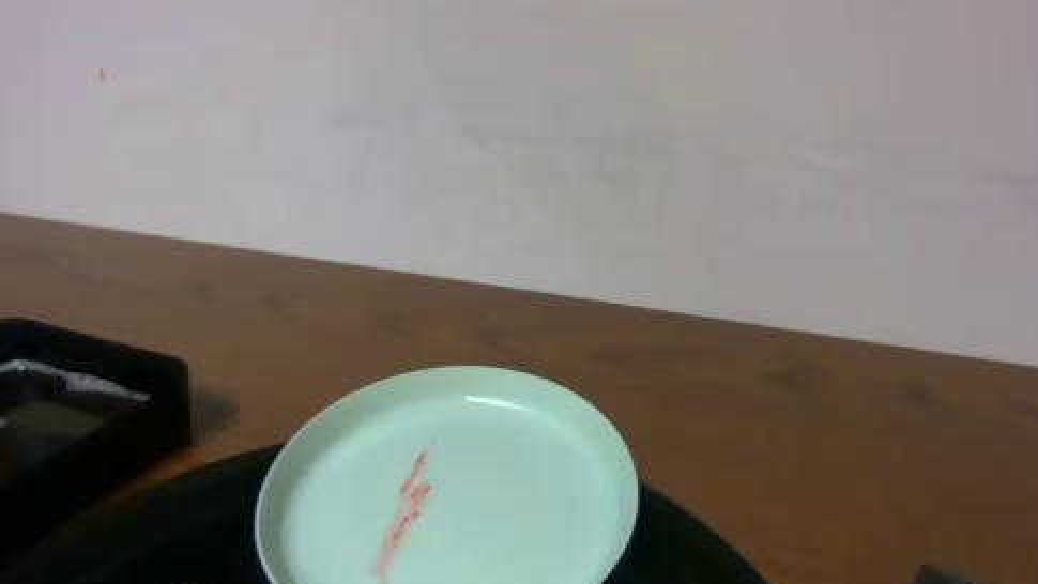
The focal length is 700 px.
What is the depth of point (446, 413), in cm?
39.2
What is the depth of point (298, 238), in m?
0.687
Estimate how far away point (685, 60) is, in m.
0.514
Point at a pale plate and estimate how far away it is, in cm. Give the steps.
Location: (512, 535)
Edges: (257, 512), (634, 512)
Span in the image = 634 - 257 = 377 px
Physical span ~ 17.8 cm
Distance = focal length * physical span / span in the image = 700 * 17.8 / 377 = 33.1 cm
